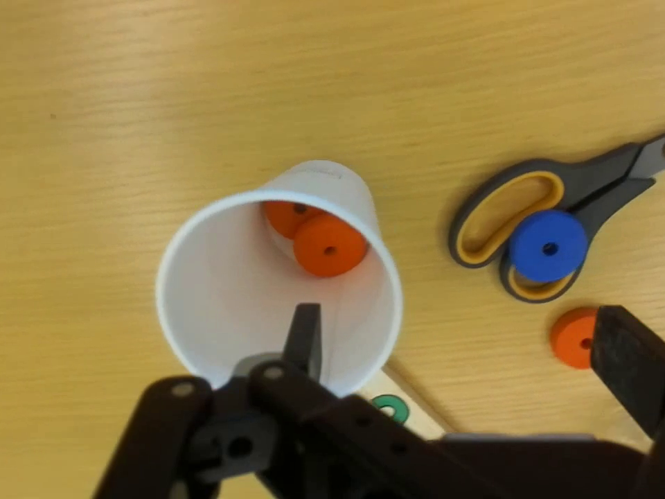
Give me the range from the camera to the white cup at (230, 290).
218 millimetres
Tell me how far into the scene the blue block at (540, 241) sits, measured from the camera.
245 millimetres
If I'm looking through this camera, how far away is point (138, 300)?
317 millimetres
